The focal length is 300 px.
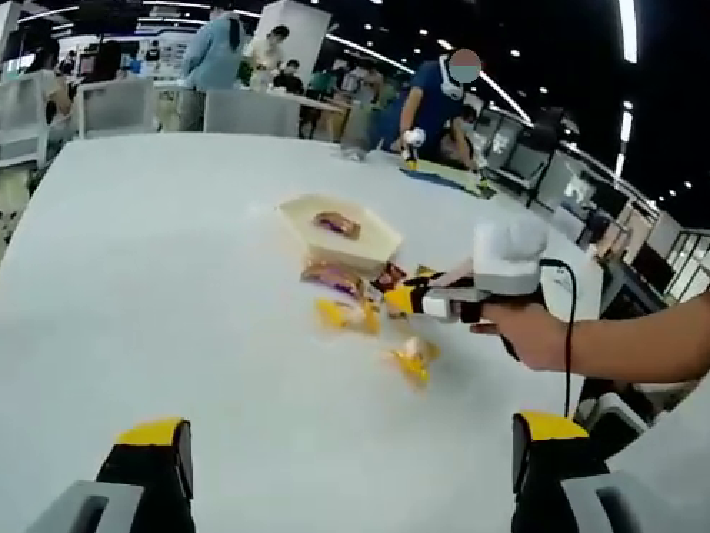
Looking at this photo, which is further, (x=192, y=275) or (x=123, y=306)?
(x=192, y=275)

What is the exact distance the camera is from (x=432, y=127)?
1.548m

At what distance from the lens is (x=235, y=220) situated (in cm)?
46.3

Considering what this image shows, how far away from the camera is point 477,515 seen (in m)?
0.191

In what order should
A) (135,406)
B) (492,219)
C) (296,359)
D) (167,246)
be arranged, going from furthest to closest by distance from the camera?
(492,219) > (167,246) > (296,359) > (135,406)

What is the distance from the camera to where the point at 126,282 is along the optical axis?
0.280 metres

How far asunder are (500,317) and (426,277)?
12.2 cm

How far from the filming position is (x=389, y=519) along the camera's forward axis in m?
0.177

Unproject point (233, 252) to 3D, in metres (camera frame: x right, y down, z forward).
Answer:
(-0.168, -0.021, 0.396)

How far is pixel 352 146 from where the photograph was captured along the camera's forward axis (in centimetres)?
104.2

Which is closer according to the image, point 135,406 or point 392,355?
point 135,406

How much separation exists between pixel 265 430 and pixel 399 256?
394mm

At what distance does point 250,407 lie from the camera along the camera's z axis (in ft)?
0.746

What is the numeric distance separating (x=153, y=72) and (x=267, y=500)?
6688 mm

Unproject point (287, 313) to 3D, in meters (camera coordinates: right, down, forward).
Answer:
(-0.077, 0.054, 0.337)

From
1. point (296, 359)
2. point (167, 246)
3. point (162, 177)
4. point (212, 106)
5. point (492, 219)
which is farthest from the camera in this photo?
point (492, 219)

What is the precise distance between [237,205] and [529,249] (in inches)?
18.38

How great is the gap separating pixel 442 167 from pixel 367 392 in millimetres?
1594

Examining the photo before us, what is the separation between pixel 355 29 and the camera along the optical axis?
15.584 feet

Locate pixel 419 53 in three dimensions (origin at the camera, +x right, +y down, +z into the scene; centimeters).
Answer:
(131.1, -426.9, 488.1)

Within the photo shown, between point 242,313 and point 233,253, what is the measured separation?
116 millimetres

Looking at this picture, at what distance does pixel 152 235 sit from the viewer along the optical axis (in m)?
0.364
